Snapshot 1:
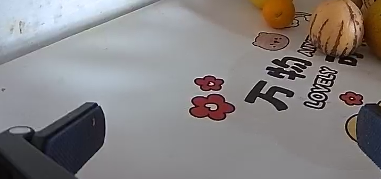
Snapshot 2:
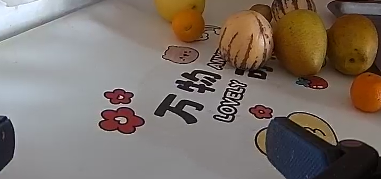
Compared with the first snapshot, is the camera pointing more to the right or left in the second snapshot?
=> Right
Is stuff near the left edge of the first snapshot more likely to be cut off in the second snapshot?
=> Yes
